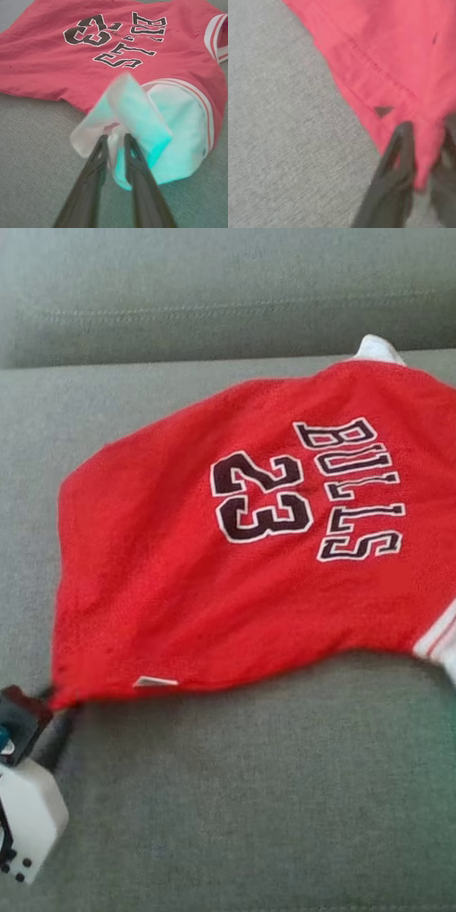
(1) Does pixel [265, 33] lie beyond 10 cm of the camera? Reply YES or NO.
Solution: YES
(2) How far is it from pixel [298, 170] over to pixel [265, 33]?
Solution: roughly 11.9 cm
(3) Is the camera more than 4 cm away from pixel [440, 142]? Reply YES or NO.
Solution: YES
